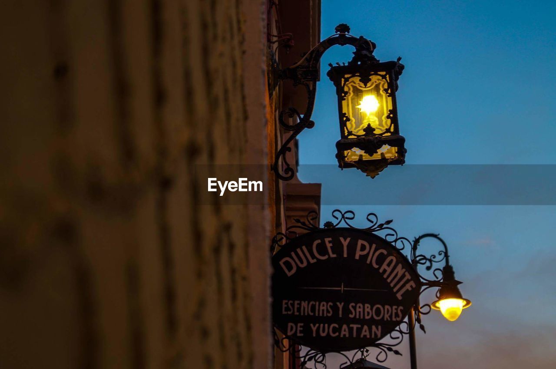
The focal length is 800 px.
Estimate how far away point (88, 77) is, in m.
1.219
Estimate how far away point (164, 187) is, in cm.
126.0
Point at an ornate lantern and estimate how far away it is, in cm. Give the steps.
Location: (353, 105)
Endpoints: (335, 28), (367, 174)
Size in pixels = √((367 − 335)² + (174 − 28)²) = 149 px
Actual size ≈ 56.3 cm
Depth = focal length × actual size / size in pixels = 800 × 56.3 / 149 = 302.3 cm
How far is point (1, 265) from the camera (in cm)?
118.7
